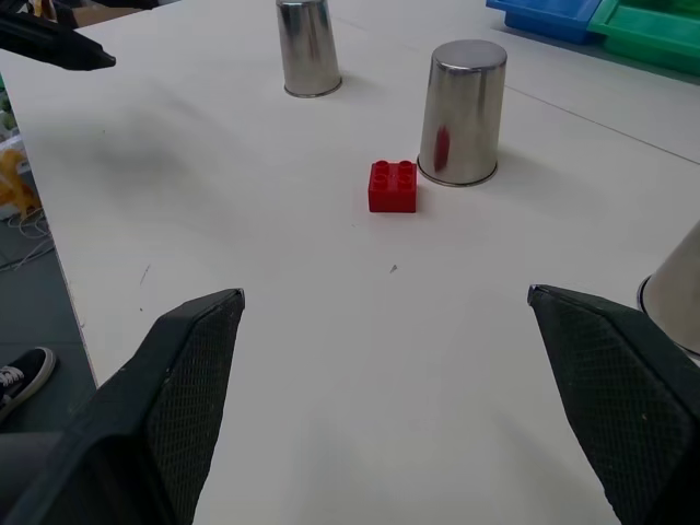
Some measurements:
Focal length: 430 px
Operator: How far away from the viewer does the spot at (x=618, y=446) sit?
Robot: 2.7 in
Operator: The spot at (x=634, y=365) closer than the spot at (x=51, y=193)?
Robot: yes
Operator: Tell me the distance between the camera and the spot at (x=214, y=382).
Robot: 3.3 in
